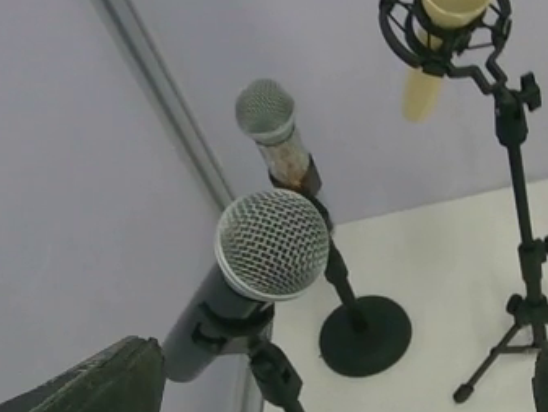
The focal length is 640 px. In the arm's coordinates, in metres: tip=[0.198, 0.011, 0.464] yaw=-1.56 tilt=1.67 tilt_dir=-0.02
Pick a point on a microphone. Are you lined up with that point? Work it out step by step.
Microphone: pixel (270, 233)
Spot straight below the gripper: below the image
Error right in the image ≈ -0.050 m
Error up in the image ≈ 0.116 m
Image right, in the arm's axes = (cos(yaw), sin(yaw)) = (cos(-1.56), sin(-1.56)) = (0.011, -1.000)
Image up, in the arm's axes = (-sin(yaw), cos(yaw)) = (1.000, 0.011)
Move = error right · image right + error up · image up = -0.050 · (0.011, -1.000) + 0.116 · (1.000, 0.011) = (0.115, 0.051) m
Target = tip + move = (0.198, 0.011) + (0.115, 0.051) = (0.313, 0.062) m
Distance to move = √(0.115² + 0.051²) = 0.126 m
Lined up (within 0.02 m)? 0.126 ≥ 0.02, so no
